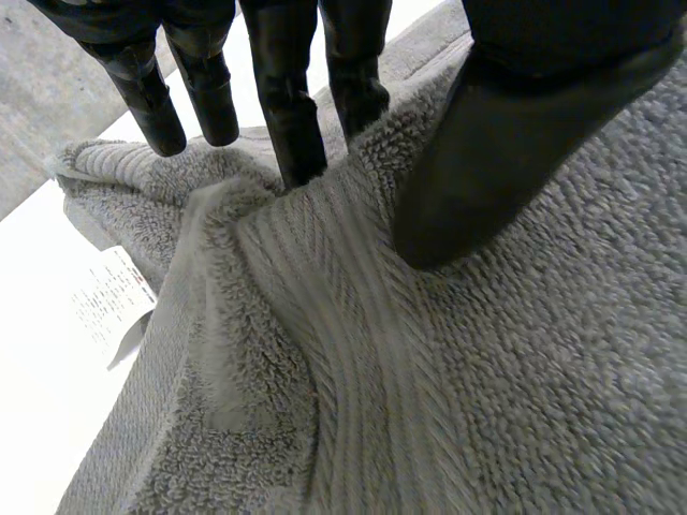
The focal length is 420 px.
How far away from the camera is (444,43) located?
10.58 inches

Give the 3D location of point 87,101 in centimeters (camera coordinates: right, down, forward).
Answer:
(-35.3, -21.9, 57.3)

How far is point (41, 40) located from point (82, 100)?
0.077m

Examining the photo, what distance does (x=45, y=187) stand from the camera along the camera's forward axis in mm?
528

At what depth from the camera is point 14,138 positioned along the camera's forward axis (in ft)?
1.688

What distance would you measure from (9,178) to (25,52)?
0.157 metres

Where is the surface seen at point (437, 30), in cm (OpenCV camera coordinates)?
(6.2, -15.5, 28.1)

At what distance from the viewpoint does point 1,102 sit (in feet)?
1.646

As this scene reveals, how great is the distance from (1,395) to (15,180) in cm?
35.7

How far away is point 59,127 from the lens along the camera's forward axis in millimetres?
550

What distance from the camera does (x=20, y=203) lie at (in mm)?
524

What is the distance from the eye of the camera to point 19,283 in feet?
1.211

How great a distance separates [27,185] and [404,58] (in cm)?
50.9

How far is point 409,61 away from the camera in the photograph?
0.272 metres
